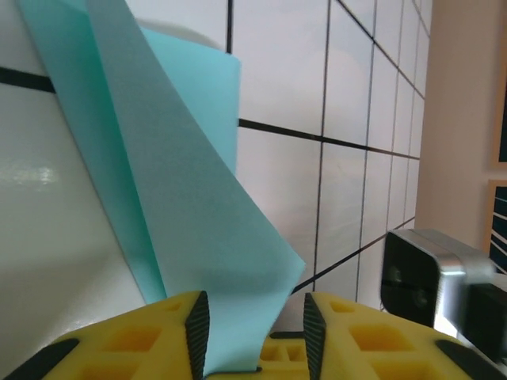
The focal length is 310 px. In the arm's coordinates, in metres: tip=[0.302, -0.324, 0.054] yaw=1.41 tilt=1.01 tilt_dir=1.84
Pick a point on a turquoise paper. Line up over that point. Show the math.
Turquoise paper: pixel (60, 29)
Going straight down, the gripper lands at: (184, 282)
Error right in the picture ≈ -0.032 m
Error up in the picture ≈ 0.079 m
Picture right, in the arm's axes = (cos(yaw), sin(yaw)) = (cos(1.41), sin(1.41)) = (0.160, 0.987)
Picture up, in the arm's axes = (-sin(yaw), cos(yaw)) = (-0.987, 0.160)
Move = error right × picture right + error up × picture up = -0.032 × (0.160, 0.987) + 0.079 × (-0.987, 0.160) = (-0.083, -0.019) m
Target = tip + move = (0.302, -0.324) + (-0.083, -0.019) = (0.219, -0.343) m
Length of the move = √((-0.083)² + (-0.019)²) = 0.085 m
Lined up before the move (within 0.02 m)? 0.085 ≥ 0.02, so no
